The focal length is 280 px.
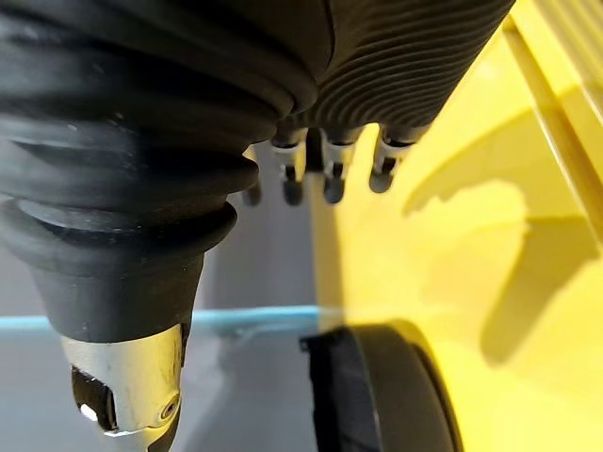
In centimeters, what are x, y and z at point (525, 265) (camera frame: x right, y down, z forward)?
(14.2, 1.6, 17.6)

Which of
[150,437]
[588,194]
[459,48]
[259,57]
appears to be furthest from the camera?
[588,194]

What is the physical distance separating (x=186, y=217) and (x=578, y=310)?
0.652ft

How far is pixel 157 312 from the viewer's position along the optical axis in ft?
0.247

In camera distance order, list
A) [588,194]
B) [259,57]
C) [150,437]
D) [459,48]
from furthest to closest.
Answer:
[588,194] > [150,437] > [459,48] > [259,57]

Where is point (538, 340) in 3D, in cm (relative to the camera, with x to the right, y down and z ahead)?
(14.1, 5.9, 16.4)

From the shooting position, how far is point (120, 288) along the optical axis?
0.065m

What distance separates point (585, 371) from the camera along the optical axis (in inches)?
5.58

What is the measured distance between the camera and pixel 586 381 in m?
0.140

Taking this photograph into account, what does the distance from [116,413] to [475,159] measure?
25.6 cm

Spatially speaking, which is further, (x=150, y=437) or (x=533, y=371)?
(x=533, y=371)

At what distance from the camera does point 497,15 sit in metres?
0.066

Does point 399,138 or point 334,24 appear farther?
point 399,138

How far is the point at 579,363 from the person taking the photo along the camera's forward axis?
145 mm

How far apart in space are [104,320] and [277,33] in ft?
0.240

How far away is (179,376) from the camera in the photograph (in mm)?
109

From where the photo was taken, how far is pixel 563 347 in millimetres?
152

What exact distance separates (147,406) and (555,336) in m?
0.203

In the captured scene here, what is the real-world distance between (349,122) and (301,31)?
2.29 inches

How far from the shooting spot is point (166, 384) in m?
0.100

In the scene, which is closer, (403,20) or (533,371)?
(403,20)

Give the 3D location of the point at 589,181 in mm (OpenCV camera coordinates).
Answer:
(157, -31, 150)
